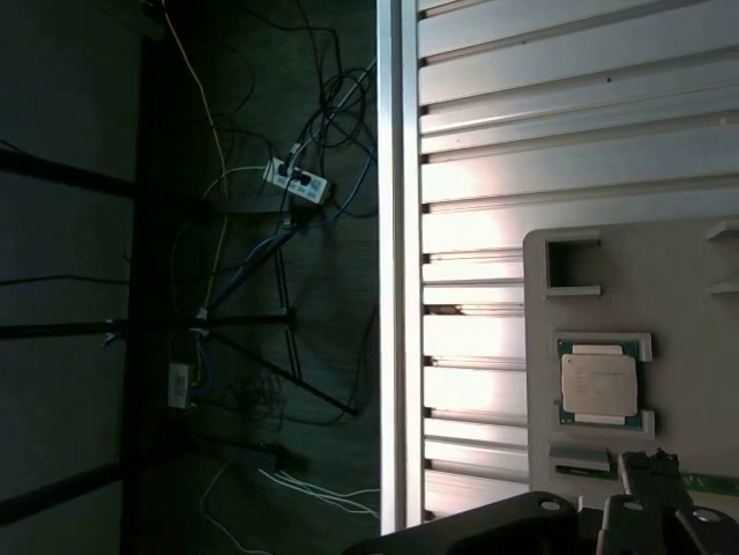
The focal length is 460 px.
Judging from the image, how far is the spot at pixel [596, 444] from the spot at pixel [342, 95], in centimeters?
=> 121.1 centimeters
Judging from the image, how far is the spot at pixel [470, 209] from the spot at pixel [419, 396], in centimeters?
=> 14.8 centimeters
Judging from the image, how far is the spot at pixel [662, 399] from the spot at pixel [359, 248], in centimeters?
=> 101.6 centimeters
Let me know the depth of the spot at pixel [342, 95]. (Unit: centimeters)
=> 129.4 centimeters
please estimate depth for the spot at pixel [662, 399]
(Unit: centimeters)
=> 27.3 centimeters
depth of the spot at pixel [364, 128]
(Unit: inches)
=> 49.7 inches
